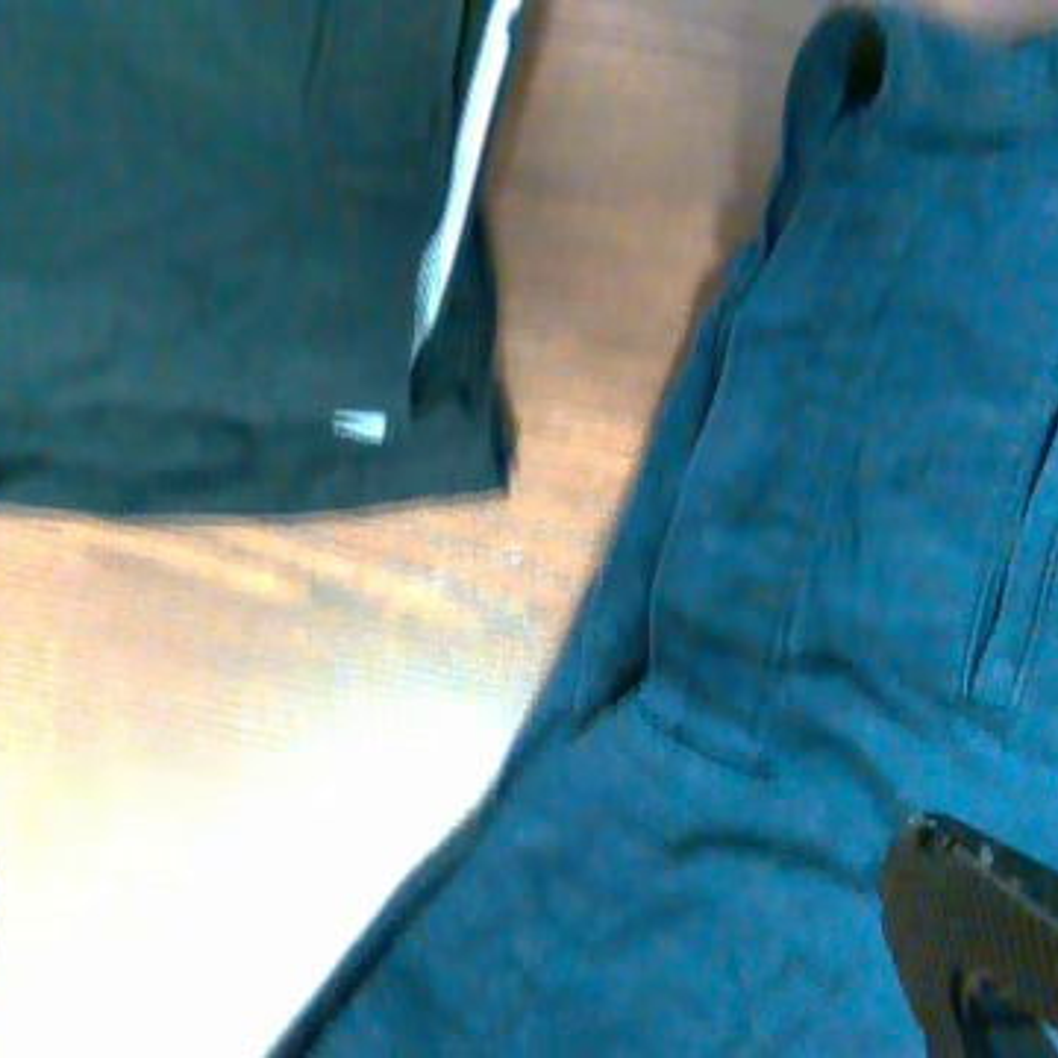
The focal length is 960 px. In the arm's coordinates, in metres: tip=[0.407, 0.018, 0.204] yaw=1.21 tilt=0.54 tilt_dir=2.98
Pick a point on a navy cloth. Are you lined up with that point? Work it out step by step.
Navy cloth: at (980, 592)
Spot straight below the gripper: (509, 685)
Error right in the image ≈ 0.142 m
Error up in the image ≈ 0.031 m
Image right, in the arm's axes = (cos(yaw), sin(yaw)) = (cos(1.21), sin(1.21)) = (0.353, 0.936)
Image up, in the arm's axes = (-sin(yaw), cos(yaw)) = (-0.936, 0.353)
Move = error right × image right + error up × image up = 0.142 × (0.353, 0.936) + 0.031 × (-0.936, 0.353) = (0.021, 0.144) m
Goal = tip + move = (0.407, 0.018) + (0.021, 0.144) = (0.428, 0.162) m
Distance to move = √(0.021² + 0.144²) = 0.146 m
Lined up (within 0.02 m)? 0.146 ≥ 0.02, so no
